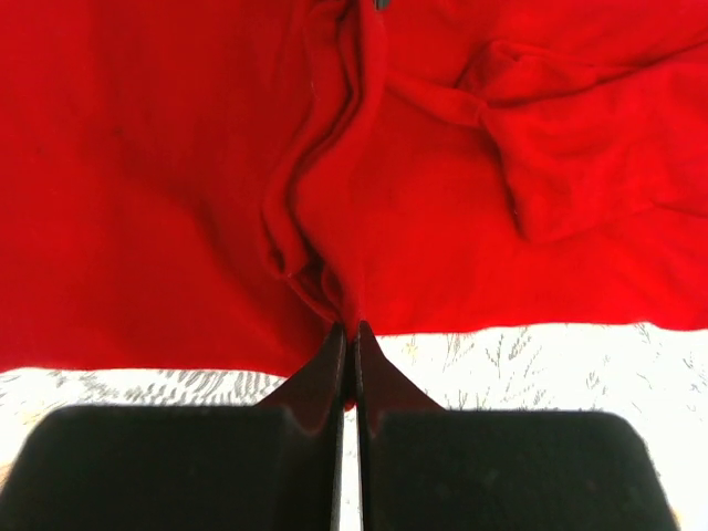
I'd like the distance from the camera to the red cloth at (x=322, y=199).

0.179 m

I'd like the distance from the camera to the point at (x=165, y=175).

0.170 m

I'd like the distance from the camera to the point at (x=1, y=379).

0.184 m

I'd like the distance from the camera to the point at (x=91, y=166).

0.163 m

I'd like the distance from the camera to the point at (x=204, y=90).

0.166 m

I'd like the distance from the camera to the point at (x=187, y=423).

0.033 m

